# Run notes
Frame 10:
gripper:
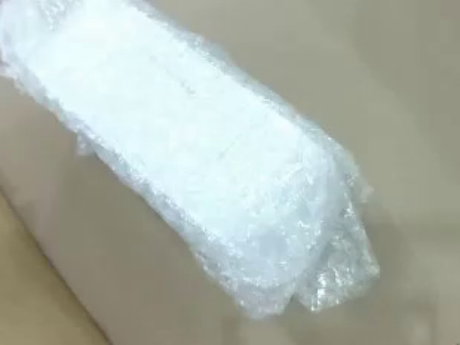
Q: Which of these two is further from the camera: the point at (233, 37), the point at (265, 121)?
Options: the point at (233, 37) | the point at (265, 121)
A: the point at (233, 37)
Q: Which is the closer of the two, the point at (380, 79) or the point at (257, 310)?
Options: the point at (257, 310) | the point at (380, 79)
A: the point at (257, 310)
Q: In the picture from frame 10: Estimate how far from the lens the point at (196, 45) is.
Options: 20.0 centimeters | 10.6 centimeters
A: 20.0 centimeters
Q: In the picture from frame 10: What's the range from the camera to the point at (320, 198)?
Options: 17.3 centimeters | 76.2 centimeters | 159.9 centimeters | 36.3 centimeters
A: 17.3 centimeters
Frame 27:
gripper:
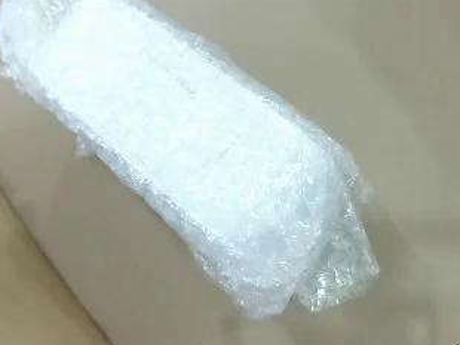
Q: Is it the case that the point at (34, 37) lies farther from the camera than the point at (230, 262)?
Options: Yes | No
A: Yes
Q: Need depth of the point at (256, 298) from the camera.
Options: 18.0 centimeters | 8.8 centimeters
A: 18.0 centimeters
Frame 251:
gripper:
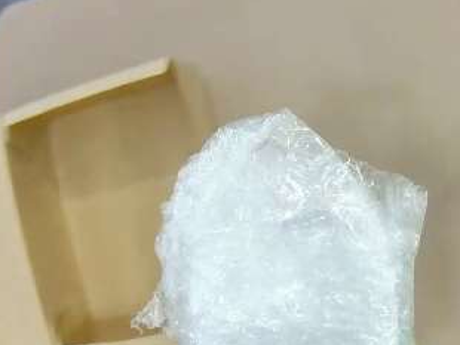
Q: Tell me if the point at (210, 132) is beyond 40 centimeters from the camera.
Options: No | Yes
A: Yes
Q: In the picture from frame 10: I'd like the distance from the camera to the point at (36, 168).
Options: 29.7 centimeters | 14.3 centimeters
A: 29.7 centimeters
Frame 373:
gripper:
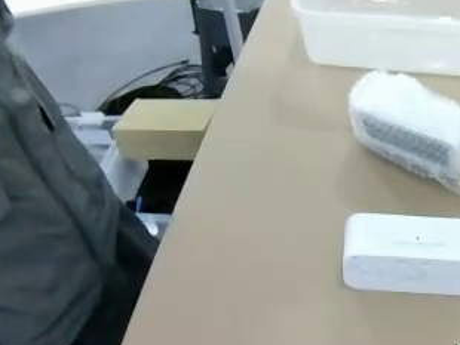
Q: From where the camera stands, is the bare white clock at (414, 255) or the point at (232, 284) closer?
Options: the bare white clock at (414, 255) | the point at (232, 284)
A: the bare white clock at (414, 255)
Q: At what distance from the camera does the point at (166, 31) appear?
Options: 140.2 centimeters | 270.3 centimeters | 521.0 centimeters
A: 270.3 centimeters
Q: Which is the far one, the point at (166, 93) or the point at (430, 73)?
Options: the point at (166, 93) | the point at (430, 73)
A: the point at (166, 93)
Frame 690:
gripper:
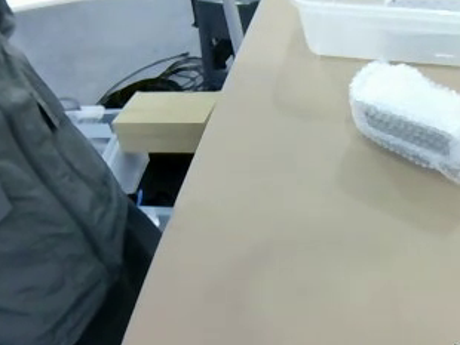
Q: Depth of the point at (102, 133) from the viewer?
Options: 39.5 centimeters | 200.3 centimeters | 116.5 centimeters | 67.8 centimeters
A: 200.3 centimeters
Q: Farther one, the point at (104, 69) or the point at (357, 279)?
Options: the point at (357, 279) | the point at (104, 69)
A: the point at (104, 69)
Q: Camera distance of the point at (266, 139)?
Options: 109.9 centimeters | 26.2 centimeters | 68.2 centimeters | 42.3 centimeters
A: 68.2 centimeters
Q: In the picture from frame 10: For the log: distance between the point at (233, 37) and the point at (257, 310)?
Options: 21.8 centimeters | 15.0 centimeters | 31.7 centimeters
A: 15.0 centimeters
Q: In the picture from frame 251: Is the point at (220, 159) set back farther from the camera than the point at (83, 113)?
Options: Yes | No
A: No
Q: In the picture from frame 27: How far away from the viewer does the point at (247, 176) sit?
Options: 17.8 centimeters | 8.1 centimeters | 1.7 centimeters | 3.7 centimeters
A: 17.8 centimeters
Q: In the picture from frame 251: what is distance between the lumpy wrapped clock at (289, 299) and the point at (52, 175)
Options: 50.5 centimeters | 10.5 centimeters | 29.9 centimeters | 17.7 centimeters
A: 50.5 centimeters
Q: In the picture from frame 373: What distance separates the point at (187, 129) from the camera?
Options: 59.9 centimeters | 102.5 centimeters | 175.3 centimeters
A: 175.3 centimeters
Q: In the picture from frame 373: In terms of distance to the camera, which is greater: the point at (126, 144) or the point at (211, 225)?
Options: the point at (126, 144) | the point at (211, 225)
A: the point at (126, 144)
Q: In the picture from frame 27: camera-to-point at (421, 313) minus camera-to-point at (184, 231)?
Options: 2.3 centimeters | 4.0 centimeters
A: 4.0 centimeters
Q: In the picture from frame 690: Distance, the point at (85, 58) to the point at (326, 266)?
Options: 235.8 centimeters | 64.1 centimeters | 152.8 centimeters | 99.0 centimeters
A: 235.8 centimeters
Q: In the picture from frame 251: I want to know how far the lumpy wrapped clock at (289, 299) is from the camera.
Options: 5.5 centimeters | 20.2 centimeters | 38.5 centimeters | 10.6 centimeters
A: 10.6 centimeters
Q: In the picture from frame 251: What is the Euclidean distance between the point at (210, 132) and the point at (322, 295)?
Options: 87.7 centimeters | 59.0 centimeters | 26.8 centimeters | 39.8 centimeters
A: 39.8 centimeters
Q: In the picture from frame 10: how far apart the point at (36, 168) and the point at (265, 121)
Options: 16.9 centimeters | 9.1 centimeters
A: 16.9 centimeters
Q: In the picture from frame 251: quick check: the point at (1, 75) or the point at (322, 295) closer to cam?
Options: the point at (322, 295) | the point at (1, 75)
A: the point at (322, 295)
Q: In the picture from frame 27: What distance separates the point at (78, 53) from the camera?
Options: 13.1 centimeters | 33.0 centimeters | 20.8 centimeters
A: 20.8 centimeters
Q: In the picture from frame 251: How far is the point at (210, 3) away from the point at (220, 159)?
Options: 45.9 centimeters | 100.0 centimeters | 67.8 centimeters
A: 45.9 centimeters
